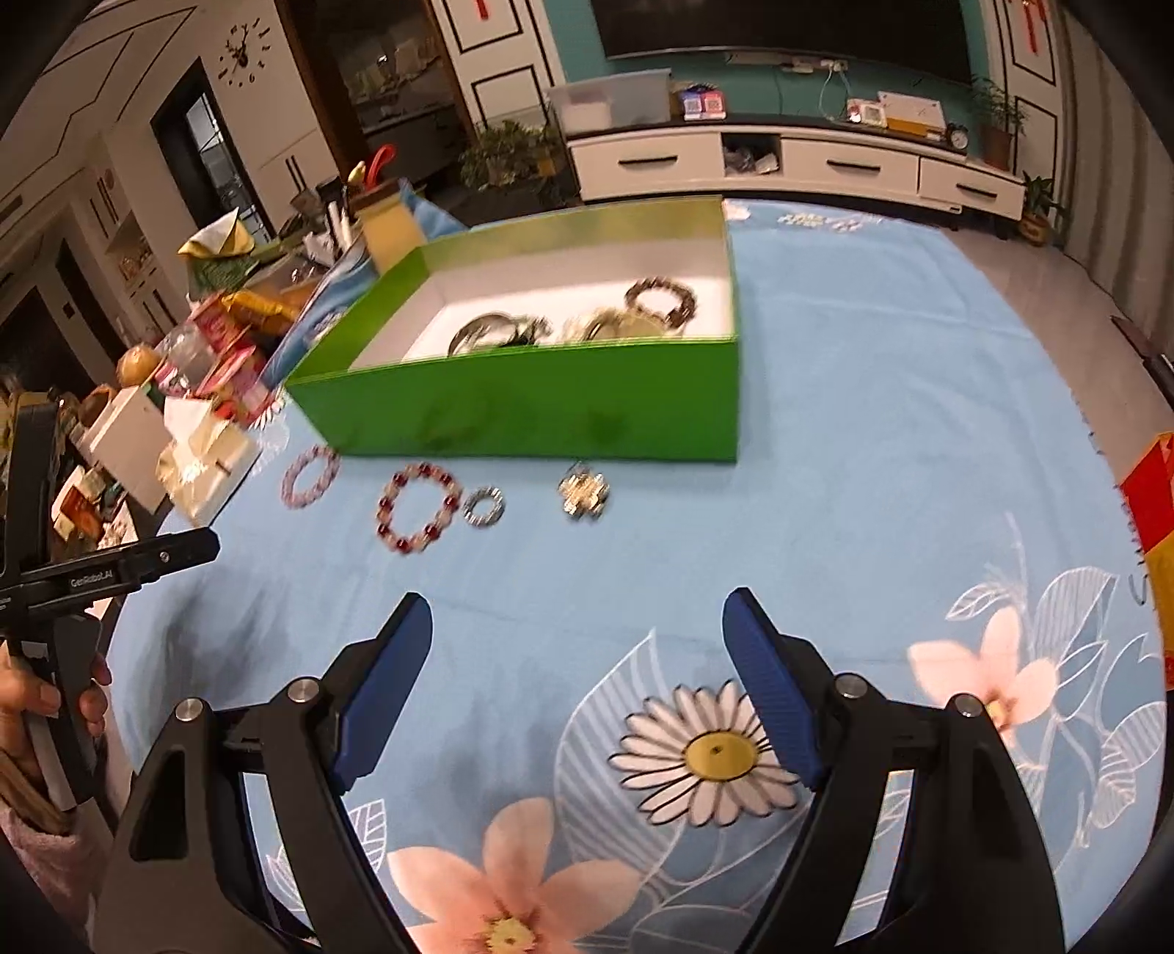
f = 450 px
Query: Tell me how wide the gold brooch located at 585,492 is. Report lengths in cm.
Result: approximately 2.4 centimeters
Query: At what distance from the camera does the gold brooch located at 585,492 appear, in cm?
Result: approximately 21.2 centimeters
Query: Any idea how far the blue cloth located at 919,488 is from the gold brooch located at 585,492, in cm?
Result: approximately 17.0 centimeters
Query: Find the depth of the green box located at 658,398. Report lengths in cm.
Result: approximately 19.4 centimeters
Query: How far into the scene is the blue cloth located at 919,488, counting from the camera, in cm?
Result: approximately 18.0 centimeters
